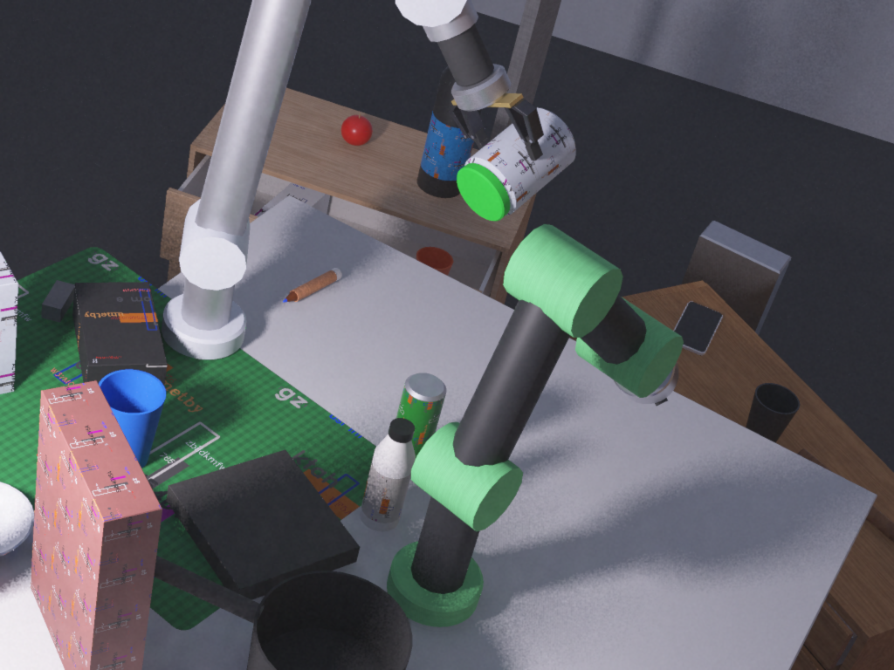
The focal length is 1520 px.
What distance separates pixel 282,501 from the camera? Measure in meters. Roughly is fine.
1.8
What is the distance between the camera and the cup at 139,401? Measure in meters. Roughly is fine.
1.9
Which one is farther, camera-wise: pixel 327,662 or pixel 106,515?
pixel 327,662
Let me know the depth of the box at 92,533. Measure in meters. Roughly is fine.
1.4
What distance is pixel 112,298 from the camera at? Measure in meters. Roughly is fine.
2.0
dist pixel 112,298 to the cup at 139,401? Measure in meters. Roughly is fine.
0.2
